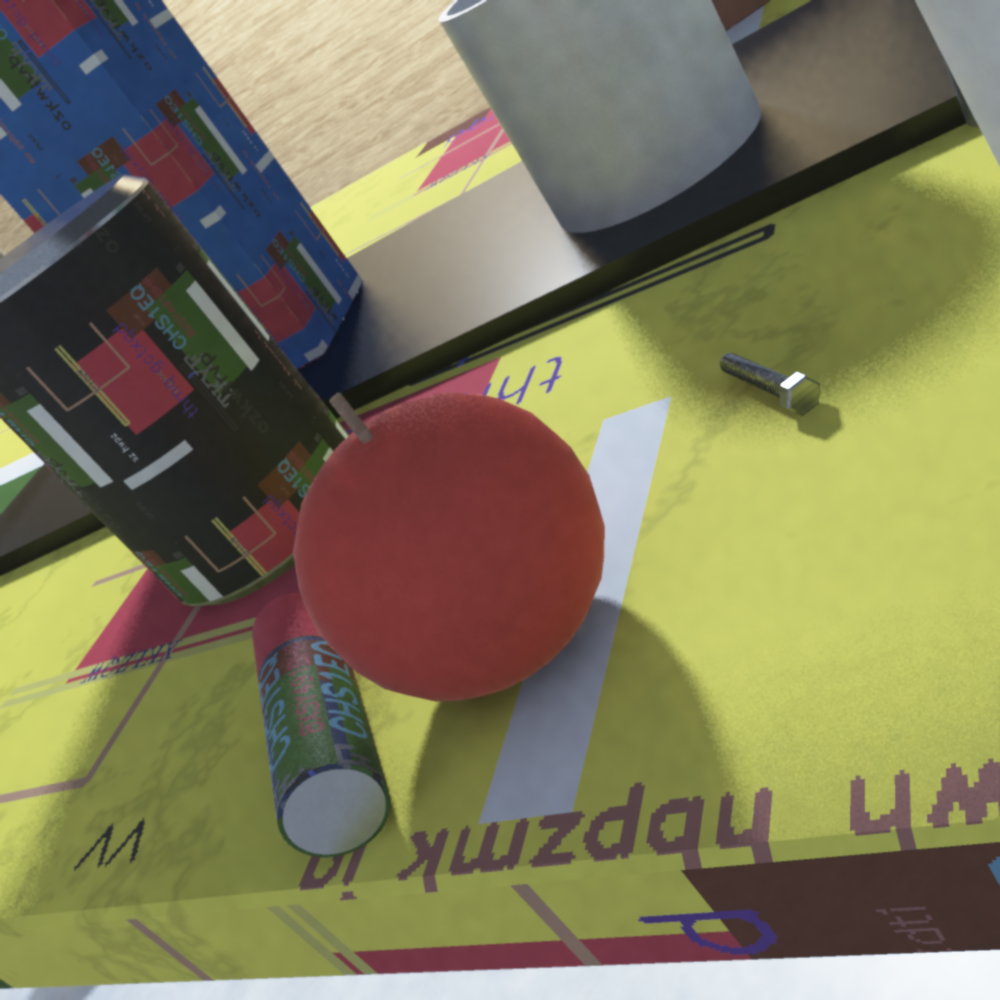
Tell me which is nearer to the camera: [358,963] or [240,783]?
[358,963]

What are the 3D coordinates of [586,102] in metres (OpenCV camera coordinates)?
(0.027, -0.124, 0.330)

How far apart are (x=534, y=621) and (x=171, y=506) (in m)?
0.145

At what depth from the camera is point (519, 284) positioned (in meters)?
0.363

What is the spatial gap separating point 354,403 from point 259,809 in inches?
7.28

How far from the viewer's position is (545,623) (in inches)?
7.44

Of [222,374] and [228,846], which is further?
[222,374]

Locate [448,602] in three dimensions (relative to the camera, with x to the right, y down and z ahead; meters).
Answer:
(-0.009, 0.017, 0.180)

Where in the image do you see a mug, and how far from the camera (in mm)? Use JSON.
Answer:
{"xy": [607, 97], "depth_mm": 328}

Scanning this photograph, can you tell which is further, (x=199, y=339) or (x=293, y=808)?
(x=199, y=339)

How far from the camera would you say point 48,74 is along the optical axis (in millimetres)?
371

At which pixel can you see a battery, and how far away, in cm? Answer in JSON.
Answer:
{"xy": [316, 736], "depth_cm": 20.0}

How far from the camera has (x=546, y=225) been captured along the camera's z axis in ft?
1.299

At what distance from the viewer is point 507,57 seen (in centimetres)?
33.0

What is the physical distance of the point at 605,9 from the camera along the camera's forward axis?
31.6 cm

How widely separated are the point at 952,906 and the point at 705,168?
25.4 cm

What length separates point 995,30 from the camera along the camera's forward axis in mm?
89

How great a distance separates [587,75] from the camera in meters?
0.325

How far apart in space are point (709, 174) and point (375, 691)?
0.205m
